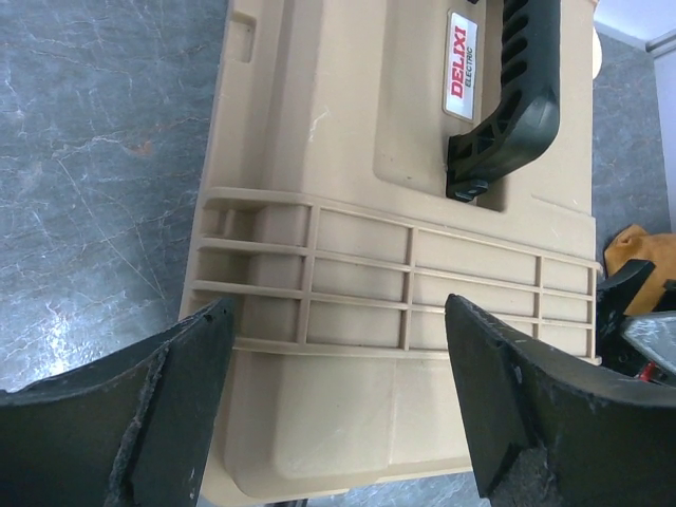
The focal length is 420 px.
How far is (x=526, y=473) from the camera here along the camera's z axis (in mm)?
84

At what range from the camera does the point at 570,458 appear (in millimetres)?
68

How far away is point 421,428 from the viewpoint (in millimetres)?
181

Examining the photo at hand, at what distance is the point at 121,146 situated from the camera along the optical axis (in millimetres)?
324

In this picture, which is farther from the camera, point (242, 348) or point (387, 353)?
point (387, 353)

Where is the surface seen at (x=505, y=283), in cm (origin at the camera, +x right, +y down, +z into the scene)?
(8.0, 1.4, 20.5)

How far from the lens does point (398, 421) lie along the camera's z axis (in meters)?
0.175

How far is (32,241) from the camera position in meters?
0.291

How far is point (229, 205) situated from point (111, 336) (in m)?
0.212

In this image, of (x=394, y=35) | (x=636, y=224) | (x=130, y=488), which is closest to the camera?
(x=130, y=488)

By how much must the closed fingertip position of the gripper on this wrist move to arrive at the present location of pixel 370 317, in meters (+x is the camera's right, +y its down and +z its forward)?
(0.013, 0.006, 0.020)

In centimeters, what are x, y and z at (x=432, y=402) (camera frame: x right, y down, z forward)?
(3.9, 6.6, 18.4)

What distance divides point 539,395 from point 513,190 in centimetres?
15.7

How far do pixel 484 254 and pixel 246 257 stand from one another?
113 mm

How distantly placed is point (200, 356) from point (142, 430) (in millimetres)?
33

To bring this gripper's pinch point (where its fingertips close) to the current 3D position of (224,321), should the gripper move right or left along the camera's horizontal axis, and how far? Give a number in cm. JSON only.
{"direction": "left", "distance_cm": 3.8}

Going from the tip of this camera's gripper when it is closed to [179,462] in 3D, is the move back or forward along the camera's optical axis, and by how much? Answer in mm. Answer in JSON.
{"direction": "back", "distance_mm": 49}

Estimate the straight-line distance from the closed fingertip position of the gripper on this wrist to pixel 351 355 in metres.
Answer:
0.025

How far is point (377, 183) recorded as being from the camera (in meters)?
0.176

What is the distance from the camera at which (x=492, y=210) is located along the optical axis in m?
0.207

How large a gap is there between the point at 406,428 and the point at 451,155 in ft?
0.457

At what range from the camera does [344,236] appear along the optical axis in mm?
166

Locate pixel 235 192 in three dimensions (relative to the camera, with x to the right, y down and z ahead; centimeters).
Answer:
(-4.2, -2.4, 15.8)

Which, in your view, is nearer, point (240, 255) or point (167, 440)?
point (167, 440)

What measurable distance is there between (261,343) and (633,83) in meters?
0.833

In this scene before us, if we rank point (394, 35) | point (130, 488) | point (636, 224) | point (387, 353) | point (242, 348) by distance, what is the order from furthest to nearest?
1. point (636, 224)
2. point (394, 35)
3. point (387, 353)
4. point (242, 348)
5. point (130, 488)

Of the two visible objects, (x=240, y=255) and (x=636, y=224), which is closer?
(x=240, y=255)
